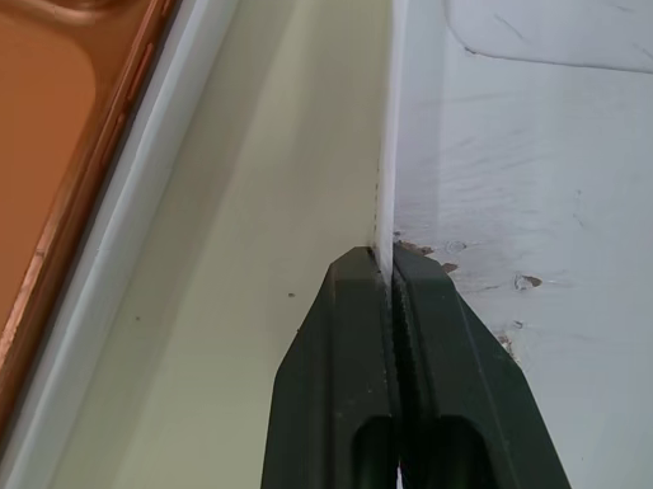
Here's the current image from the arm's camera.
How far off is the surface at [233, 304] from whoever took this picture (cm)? 11.5 centimeters
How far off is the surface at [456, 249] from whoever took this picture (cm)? 10.7 centimeters
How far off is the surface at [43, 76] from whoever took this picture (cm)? 9.1 centimeters
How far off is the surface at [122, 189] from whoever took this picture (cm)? 9.4 centimeters
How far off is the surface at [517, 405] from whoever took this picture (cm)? 6.1 centimeters
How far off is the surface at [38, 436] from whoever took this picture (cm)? 9.3 centimeters
